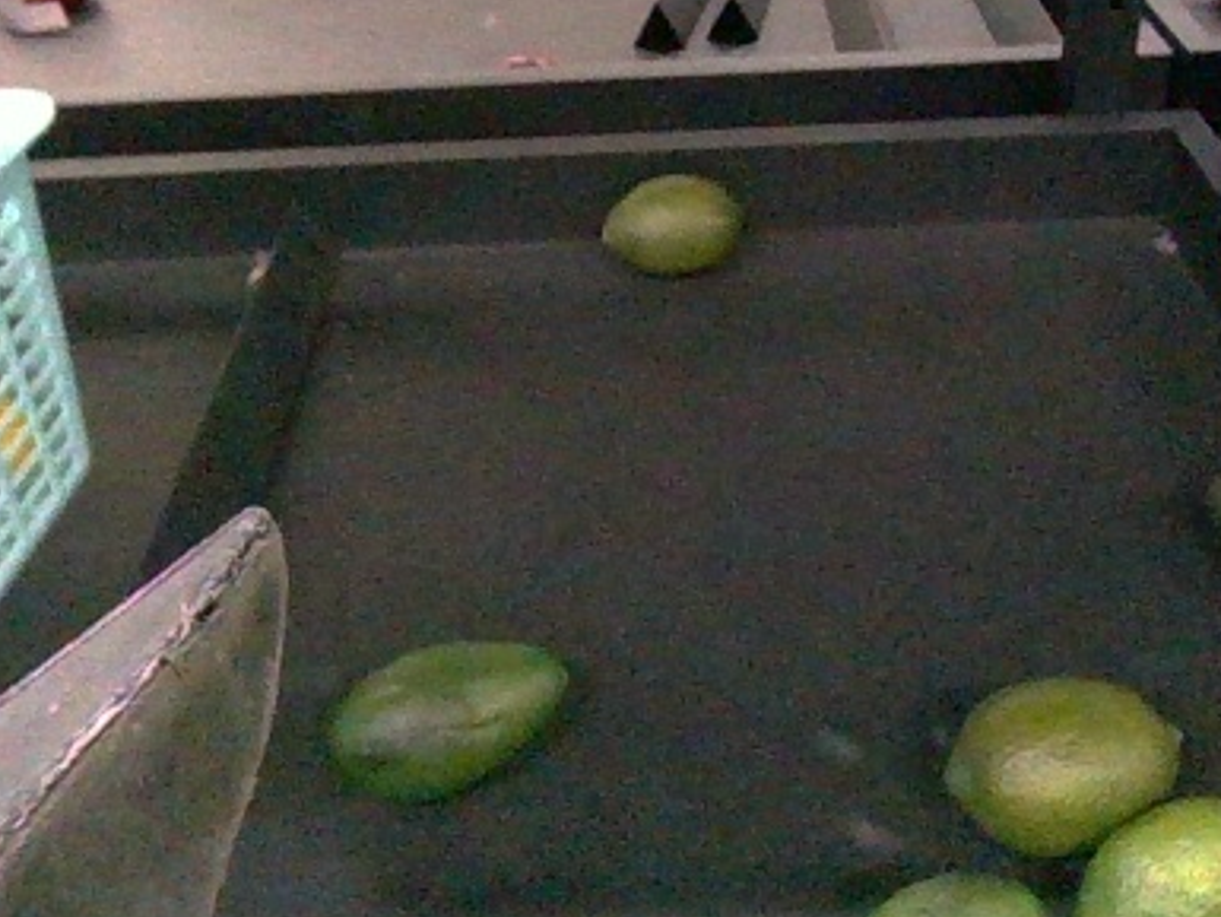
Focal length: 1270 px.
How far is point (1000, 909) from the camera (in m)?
0.420
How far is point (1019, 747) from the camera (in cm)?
48.2
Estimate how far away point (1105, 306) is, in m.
0.819
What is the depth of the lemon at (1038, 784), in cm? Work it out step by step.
True size ≈ 8.0 cm
Opposite edges: (989, 834), (1130, 693)
Apparent size = √((1130 - 989)² + (834 - 693)²) = 199 px
Depth = focal length · true size / apparent size = 1270 · 8.0 / 199 = 51.1 cm
